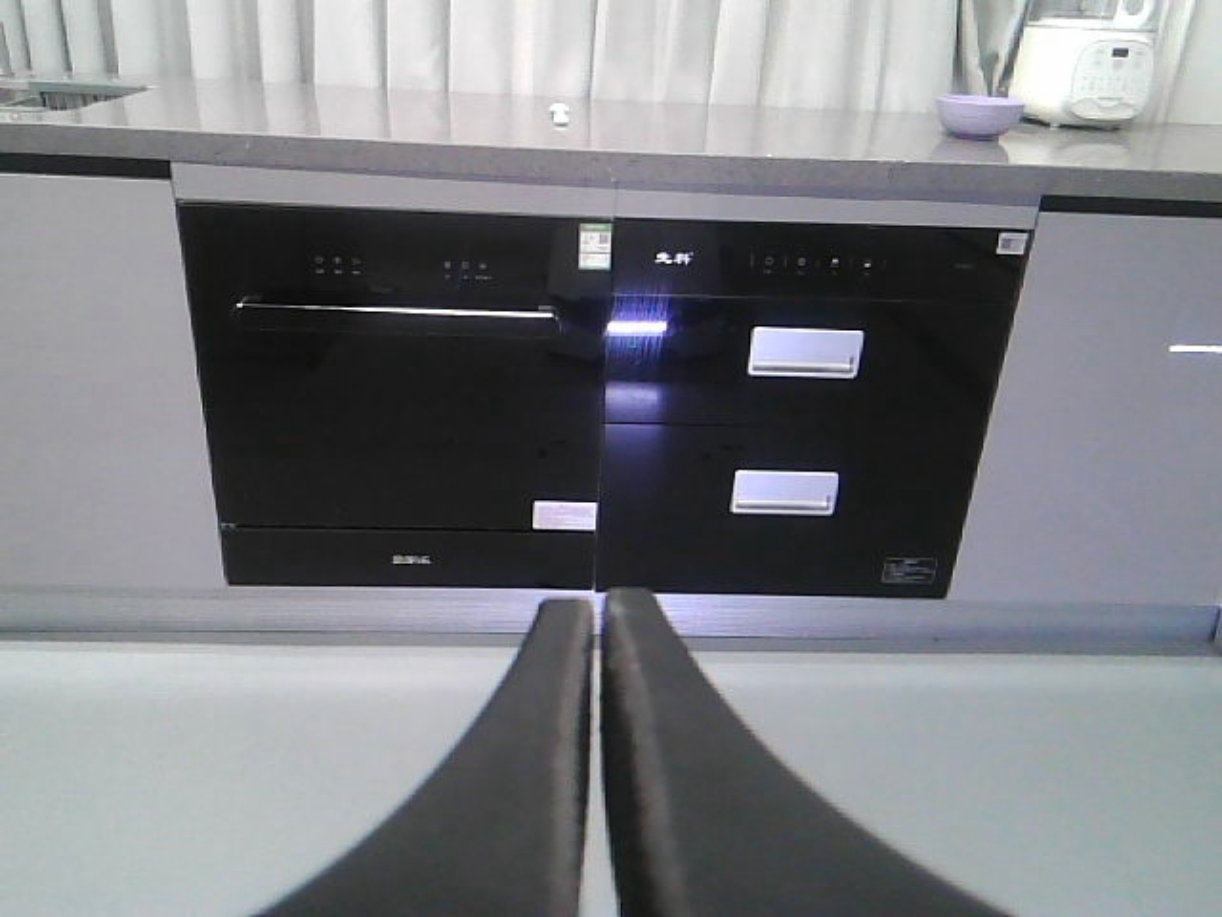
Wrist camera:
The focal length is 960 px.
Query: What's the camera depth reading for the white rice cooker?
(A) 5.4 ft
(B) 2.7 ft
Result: A
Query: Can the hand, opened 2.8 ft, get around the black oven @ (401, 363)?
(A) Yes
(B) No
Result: A
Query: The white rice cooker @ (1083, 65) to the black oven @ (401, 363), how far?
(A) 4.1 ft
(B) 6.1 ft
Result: A
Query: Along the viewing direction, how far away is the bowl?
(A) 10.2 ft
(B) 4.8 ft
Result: B
